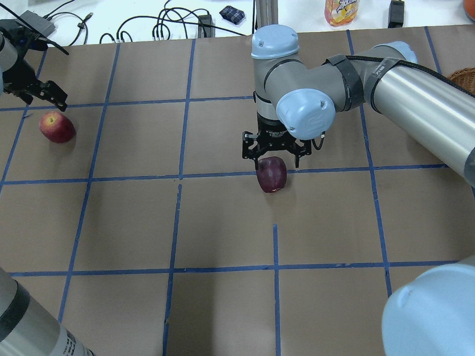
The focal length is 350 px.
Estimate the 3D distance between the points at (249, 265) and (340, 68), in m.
0.485
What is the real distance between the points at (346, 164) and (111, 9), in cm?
106.5
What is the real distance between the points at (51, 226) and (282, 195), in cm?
58.1
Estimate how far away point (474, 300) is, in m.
0.201
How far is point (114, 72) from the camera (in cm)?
104.8
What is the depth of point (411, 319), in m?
0.223
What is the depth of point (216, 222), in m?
0.836
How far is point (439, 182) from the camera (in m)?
0.848
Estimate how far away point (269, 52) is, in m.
0.531
